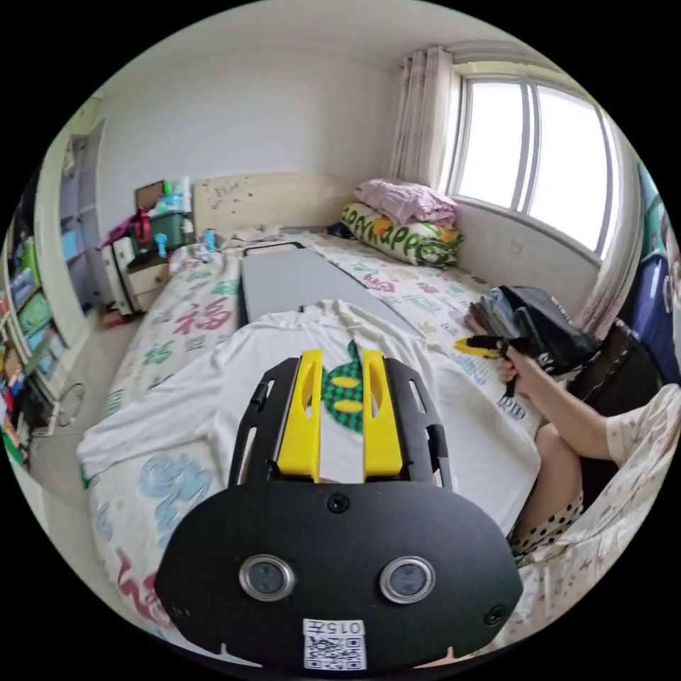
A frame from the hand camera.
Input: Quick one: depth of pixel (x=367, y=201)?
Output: 1.722 meters or so.
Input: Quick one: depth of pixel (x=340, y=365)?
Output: 0.543 meters or so.
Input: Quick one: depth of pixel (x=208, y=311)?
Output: 0.746 meters or so.
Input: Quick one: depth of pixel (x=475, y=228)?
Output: 1.401 meters or so.
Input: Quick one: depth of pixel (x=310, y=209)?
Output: 2.099 meters or so.
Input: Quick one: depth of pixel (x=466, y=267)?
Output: 1.643 meters or so.
